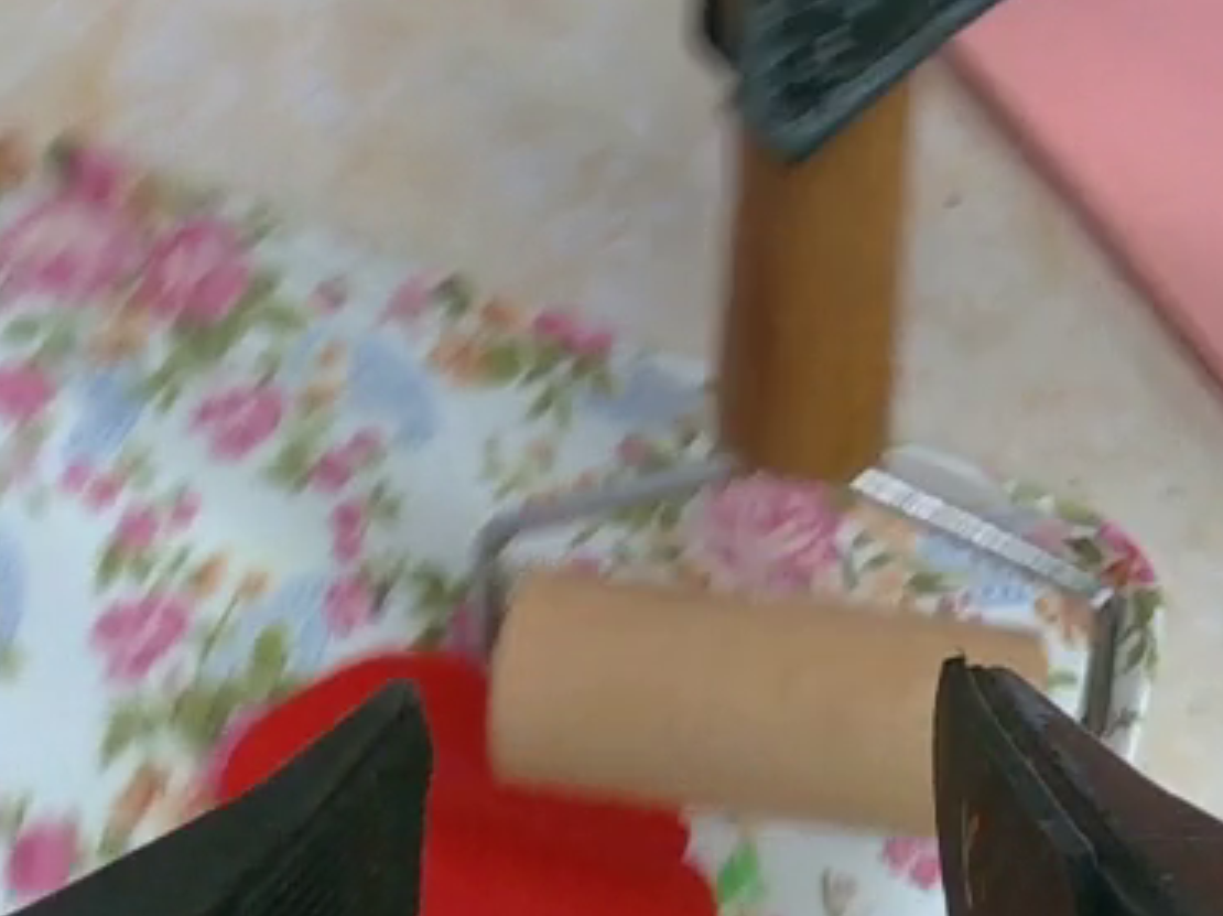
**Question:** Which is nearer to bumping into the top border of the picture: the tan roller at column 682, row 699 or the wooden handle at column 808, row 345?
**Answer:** The wooden handle.

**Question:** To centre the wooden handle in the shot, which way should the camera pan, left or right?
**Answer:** Right.

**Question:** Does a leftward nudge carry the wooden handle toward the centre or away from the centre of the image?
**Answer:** Toward the centre.

